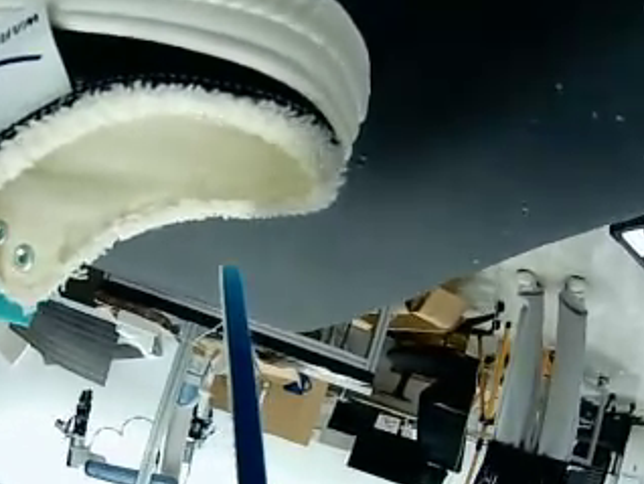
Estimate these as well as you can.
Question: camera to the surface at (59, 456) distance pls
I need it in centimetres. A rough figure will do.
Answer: 265

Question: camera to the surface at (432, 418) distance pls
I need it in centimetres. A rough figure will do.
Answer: 223

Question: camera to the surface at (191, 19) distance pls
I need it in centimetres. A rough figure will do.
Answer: 9

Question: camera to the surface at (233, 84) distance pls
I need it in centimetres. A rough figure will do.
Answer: 10

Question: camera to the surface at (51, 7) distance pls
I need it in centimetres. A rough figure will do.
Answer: 9

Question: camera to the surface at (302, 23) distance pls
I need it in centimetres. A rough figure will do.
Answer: 10

